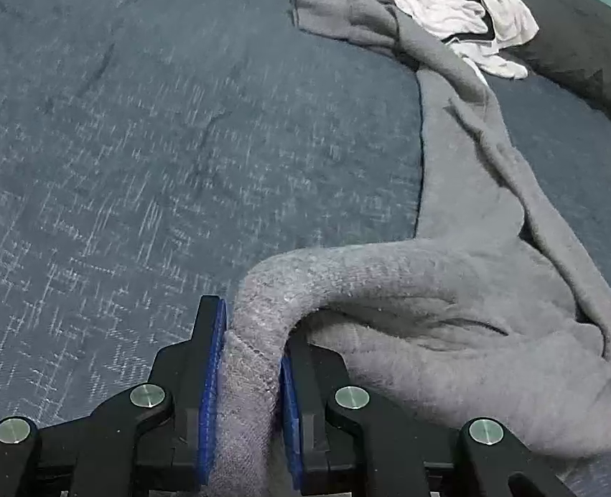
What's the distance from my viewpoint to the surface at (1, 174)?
The camera is 233 mm from the surface at (1, 174).

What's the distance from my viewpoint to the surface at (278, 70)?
The camera is 450 mm from the surface at (278, 70).

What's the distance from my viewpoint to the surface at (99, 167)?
The camera is 274 mm from the surface at (99, 167).

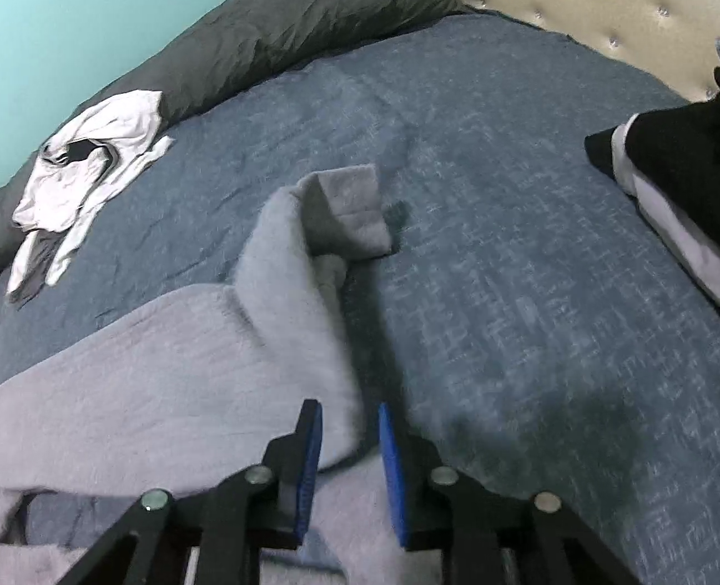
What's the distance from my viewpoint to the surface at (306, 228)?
The camera is 217 mm from the surface at (306, 228).

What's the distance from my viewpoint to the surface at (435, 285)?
The camera is 239 mm from the surface at (435, 285).

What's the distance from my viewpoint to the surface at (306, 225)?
The camera is 218 mm from the surface at (306, 225).

